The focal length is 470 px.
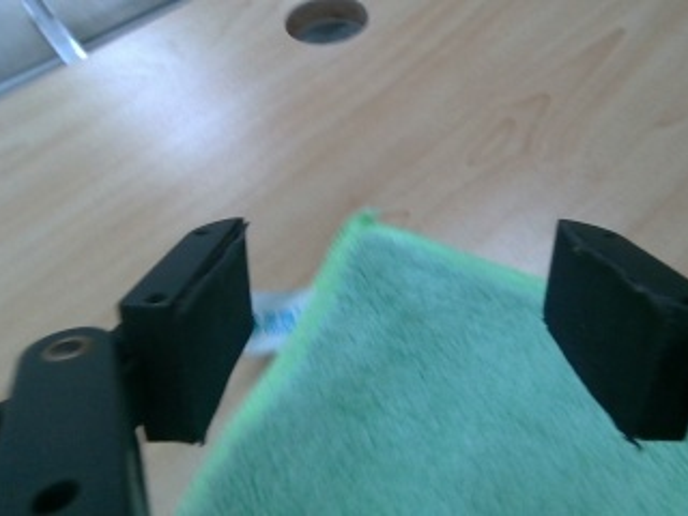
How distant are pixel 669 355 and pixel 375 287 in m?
0.116

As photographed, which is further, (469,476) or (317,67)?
(317,67)

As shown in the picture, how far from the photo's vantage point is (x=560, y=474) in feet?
0.451

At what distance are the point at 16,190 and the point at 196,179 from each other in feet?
0.289

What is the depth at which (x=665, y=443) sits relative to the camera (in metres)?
0.138

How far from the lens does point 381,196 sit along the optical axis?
20.1 centimetres

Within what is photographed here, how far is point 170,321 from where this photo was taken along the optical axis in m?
0.072

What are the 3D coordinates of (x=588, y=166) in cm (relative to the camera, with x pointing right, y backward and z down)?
(10.7, -19.7, -4.0)

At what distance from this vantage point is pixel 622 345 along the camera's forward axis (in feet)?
0.256

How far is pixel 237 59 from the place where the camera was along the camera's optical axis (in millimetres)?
264

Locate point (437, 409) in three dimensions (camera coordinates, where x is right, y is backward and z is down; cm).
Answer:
(3.1, -15.2, 5.0)

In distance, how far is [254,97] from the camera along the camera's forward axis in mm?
245

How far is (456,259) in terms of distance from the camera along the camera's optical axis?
18.0 centimetres

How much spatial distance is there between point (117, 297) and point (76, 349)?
12.7 centimetres

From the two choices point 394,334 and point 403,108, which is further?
point 403,108

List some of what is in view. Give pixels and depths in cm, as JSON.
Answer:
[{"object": "folded green towel", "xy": [452, 377], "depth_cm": 15.7}]

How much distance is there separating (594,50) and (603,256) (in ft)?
0.672
